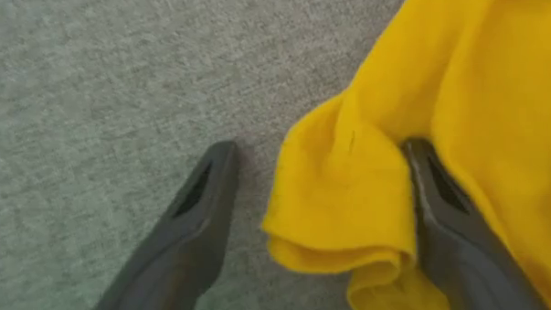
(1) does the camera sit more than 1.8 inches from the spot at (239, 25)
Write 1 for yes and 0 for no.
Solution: 1
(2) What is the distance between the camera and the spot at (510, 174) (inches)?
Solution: Approximately 3.4 inches.
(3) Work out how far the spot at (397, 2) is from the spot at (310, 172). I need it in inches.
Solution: Approximately 1.9 inches.
